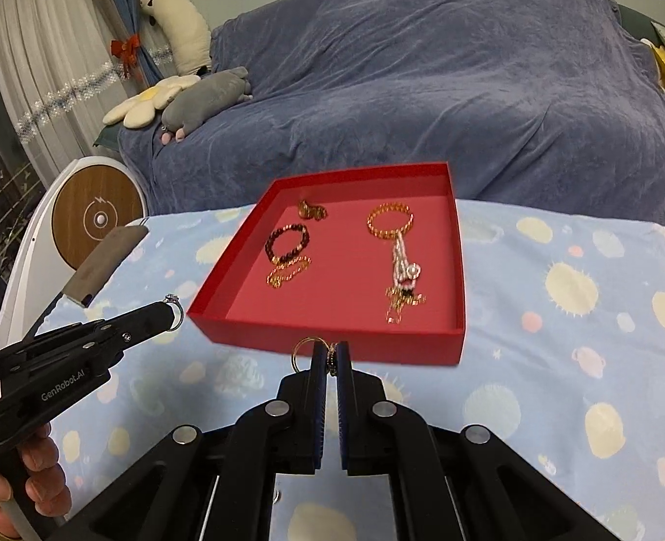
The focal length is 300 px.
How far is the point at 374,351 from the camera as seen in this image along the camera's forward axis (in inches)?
8.48

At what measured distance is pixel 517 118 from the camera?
0.566m

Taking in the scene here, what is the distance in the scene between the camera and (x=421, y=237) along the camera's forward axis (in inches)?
12.60

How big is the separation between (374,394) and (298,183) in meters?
0.360

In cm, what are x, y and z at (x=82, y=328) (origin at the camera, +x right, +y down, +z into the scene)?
(-16.7, 3.9, 14.6)

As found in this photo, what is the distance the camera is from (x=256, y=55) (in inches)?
45.63

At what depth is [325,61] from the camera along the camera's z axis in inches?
38.32

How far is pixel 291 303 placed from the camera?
0.304 metres

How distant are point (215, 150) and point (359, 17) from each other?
2.487ft

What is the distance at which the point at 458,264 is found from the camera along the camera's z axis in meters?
0.234

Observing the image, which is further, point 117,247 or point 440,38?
point 440,38

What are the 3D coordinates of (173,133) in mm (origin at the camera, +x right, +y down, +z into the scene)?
(-678, -588, 1059)

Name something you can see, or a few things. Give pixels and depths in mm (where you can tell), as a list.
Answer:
- red tray (237,252): 332 mm
- gold ring (303,352)
- silver stone ring (175,307)

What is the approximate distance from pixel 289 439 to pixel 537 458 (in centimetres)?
19.1

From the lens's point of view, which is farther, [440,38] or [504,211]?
[440,38]

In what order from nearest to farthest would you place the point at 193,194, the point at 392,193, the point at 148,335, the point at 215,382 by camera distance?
1. the point at 148,335
2. the point at 215,382
3. the point at 392,193
4. the point at 193,194

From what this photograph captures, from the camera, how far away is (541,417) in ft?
0.529

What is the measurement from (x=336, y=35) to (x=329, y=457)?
49.89 inches
